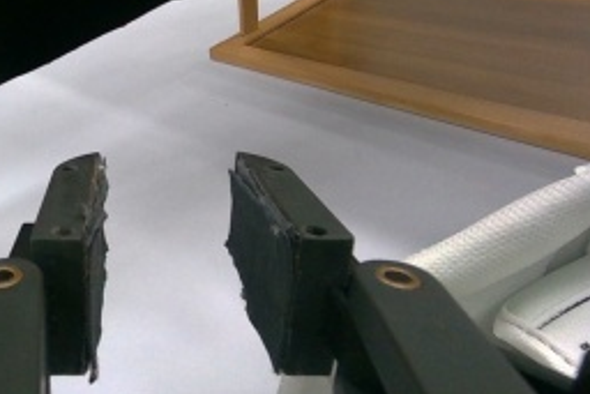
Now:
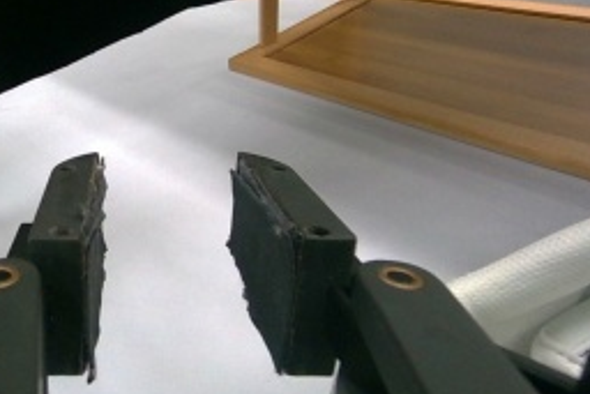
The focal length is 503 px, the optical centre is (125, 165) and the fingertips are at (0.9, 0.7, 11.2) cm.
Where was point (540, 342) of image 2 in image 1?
[502, 317]
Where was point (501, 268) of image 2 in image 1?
[454, 243]
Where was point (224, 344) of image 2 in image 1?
[223, 343]
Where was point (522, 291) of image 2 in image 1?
[476, 266]
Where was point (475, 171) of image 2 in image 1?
[455, 150]
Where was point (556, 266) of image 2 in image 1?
[508, 238]
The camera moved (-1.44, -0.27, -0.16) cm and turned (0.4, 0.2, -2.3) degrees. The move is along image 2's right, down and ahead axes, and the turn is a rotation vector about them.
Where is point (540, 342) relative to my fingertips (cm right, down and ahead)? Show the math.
Match in image 1: (502, 317)
Lens distortion: small
Corrected for the turn = (502, 317) rotated by (-0.4, -0.2, 2.3) degrees = (494, 335)
Parallax in x = 494 - 540 = -46 px
Pixels from centre = 494 - 125 = 369 px
Depth = (focal length * move right - pixels from centre * move ahead) / parallax = (503 * (-1.44) - 369 * (-0.16)) / (-46) = (-724.32 - (-59.04)) / (-46) = -665.28 / (-46) = 14.5 cm
Right of the camera: about 12.1 cm
Down from the camera: about 5.2 cm
From the fingertips = (right, down, depth) - fingertips = (12.1, 5.2, 14.5) - (0.9, 0.7, 11.2) = (11.2, 4.5, 3.3) cm
Between the fingers? no
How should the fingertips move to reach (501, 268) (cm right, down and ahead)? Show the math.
Match in image 1: (454, 243)
Lens distortion: small
Corrected for the turn = (454, 243) rotated by (-0.4, -0.2, 2.3) degrees = (448, 260)
Parallax in x = 448 - 501 = -53 px
Pixels from centre = 448 - 125 = 323 px
Depth = (focal length * move right - pixels from centre * move ahead) / parallax = (503 * (-1.44) - 323 * (-0.16)) / (-53) = (-724.32 - (-51.68)) / (-53) = -672.64 / (-53) = 12.7 cm
Right of the camera = (x - centre x) * depth / focal length = (501 - 125) * 12.7 / 503 = 9.5 cm
Down from the camera = (y - centre y) * depth / focal length = (268 - 165) * 12.7 / 503 = 2.6 cm
From the fingertips = (right, down, depth) - fingertips = (9.5, 2.6, 12.7) - (0.9, 0.7, 11.2) = (8.6, 1.9, 1.5) cm
Between the fingers? no
